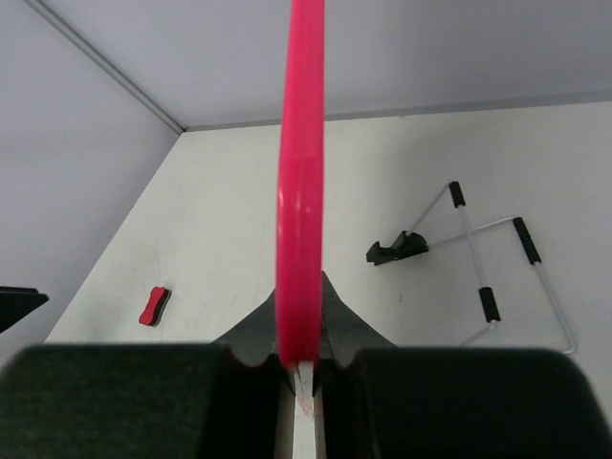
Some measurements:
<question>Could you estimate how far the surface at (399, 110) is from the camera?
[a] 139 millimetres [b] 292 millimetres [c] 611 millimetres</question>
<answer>c</answer>
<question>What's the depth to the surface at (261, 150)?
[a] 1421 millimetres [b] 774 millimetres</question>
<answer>b</answer>
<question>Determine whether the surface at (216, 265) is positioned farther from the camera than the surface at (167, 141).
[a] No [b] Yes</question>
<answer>a</answer>
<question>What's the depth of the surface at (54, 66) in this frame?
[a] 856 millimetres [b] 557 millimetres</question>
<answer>a</answer>
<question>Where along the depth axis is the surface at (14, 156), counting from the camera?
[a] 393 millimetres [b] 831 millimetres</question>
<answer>b</answer>
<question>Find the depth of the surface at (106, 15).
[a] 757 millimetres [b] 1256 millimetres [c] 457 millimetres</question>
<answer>a</answer>
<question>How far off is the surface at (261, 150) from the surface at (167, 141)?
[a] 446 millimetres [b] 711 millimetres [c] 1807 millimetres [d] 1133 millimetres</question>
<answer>a</answer>
